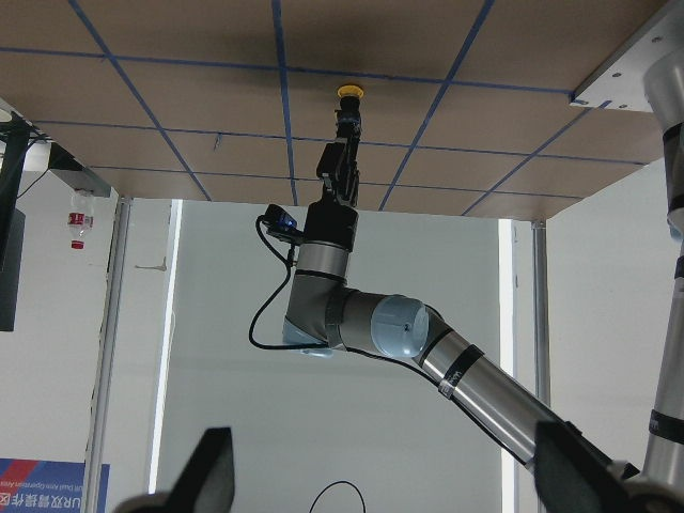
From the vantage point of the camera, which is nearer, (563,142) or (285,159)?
(563,142)

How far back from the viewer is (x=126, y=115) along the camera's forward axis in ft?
2.860

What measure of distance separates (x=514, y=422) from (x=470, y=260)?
2.098 m

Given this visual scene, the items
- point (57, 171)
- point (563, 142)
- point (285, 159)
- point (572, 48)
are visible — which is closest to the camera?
point (572, 48)

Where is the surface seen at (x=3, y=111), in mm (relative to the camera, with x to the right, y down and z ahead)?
(-611, -252, 872)

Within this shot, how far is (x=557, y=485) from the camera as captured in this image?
132 mm

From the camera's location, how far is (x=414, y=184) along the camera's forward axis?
118.8cm

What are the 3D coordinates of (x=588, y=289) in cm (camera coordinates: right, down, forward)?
(131.9, 19.7, 271.2)

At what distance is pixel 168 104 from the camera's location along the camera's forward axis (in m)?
0.825

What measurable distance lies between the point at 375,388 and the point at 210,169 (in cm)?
167.4

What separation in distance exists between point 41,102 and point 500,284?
2.274 metres

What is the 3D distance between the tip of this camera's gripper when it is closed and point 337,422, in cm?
242.1

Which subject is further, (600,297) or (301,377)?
(600,297)

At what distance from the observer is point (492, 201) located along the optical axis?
51.46 inches

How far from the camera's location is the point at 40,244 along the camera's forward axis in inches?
98.94

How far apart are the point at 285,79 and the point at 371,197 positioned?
60.4 centimetres

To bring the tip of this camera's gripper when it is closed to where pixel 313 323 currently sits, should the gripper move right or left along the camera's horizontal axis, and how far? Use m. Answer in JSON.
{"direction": "left", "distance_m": 0.055}

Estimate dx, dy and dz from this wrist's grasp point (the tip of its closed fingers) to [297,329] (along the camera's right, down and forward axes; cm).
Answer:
(-7.7, 4.1, 49.2)

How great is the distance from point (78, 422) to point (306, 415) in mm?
1092

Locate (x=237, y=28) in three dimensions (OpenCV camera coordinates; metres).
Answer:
(-0.138, -0.281, 0.617)

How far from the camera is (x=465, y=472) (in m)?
2.435

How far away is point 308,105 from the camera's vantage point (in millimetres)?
811

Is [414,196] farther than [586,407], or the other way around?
[586,407]

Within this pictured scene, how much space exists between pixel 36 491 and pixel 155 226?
4.494 feet

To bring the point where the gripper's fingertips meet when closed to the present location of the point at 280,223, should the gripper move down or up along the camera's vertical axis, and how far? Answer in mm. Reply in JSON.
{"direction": "up", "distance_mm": 103}

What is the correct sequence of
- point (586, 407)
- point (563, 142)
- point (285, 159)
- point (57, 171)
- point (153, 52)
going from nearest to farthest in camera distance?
point (153, 52)
point (563, 142)
point (285, 159)
point (57, 171)
point (586, 407)

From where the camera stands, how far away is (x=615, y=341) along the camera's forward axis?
8.749 feet
